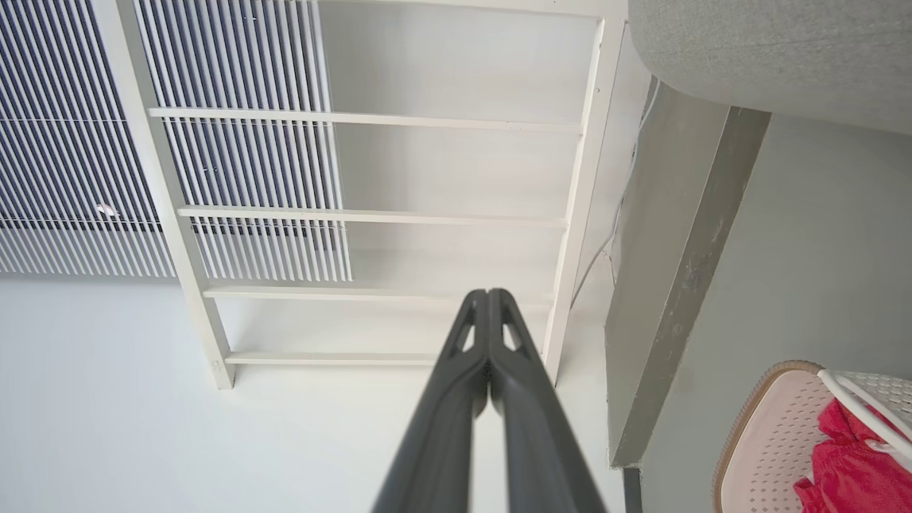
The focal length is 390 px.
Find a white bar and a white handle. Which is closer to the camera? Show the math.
White bar: at (161, 113), depth ~ 69.6 cm
White handle: at (836, 381), depth ~ 34.1 cm
Comparison: 34.1 < 69.6
Answer: white handle
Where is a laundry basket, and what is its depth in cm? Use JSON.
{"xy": [765, 463], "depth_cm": 47.0}
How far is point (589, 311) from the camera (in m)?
1.087
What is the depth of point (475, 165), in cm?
100.2
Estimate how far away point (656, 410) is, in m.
0.892
